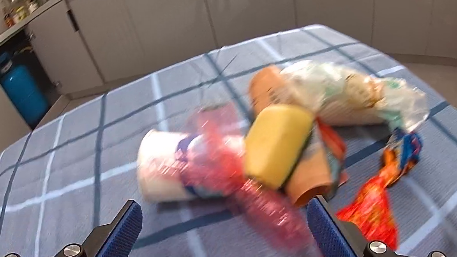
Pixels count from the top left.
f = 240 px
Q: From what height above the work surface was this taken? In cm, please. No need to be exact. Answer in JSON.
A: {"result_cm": 19}
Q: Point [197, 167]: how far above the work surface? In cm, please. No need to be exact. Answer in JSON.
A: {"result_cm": 6}
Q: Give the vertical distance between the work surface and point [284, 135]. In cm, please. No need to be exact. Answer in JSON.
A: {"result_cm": 5}
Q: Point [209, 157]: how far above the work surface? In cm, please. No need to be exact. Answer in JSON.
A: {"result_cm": 6}
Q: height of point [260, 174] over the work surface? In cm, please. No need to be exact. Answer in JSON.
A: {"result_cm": 4}
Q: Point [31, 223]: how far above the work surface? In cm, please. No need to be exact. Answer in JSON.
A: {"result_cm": 0}
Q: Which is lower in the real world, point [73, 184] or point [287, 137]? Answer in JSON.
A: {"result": "point [73, 184]"}
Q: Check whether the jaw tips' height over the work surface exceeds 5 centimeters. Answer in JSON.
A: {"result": true}
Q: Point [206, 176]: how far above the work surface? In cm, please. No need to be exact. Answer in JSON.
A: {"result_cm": 5}
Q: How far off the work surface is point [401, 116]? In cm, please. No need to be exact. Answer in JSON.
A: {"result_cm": 4}
